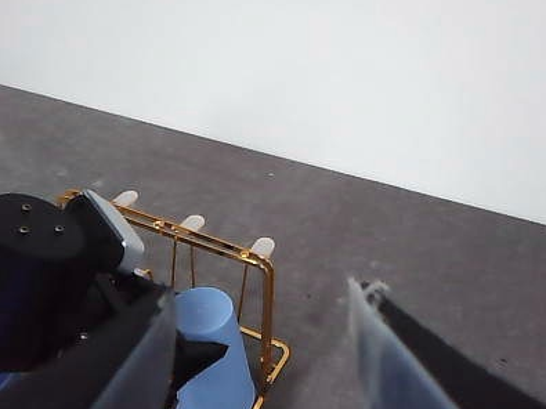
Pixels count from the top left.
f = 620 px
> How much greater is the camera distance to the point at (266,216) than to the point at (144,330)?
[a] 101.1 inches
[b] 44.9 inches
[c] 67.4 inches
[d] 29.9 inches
d
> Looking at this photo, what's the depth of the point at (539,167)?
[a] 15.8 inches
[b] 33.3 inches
b
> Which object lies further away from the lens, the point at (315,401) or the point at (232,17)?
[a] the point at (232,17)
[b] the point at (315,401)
a
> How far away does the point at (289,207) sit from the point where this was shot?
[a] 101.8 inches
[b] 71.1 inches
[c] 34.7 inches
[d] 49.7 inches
c
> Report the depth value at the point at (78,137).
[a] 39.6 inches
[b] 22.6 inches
a
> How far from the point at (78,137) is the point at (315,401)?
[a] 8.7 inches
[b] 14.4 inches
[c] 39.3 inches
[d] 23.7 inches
d
